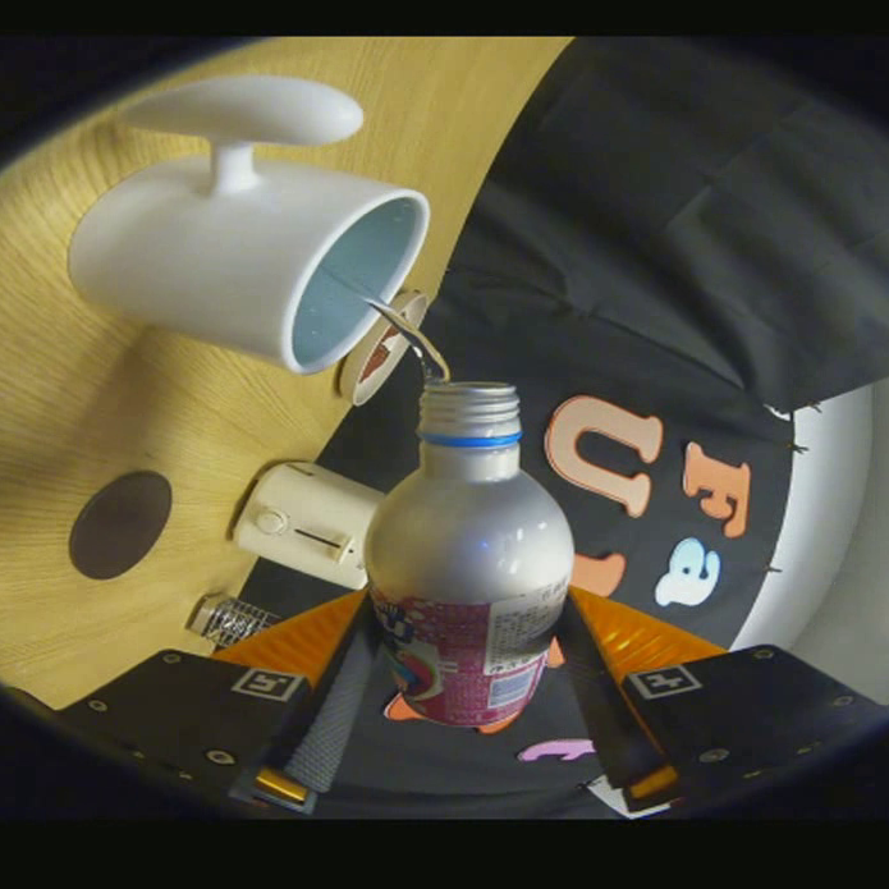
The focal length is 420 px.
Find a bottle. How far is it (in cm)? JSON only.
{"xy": [471, 551], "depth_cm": 10.1}
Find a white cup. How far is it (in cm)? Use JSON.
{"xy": [237, 251], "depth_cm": 7.2}
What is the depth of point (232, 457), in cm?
32.7
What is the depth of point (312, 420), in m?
0.51
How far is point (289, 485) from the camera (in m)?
0.42
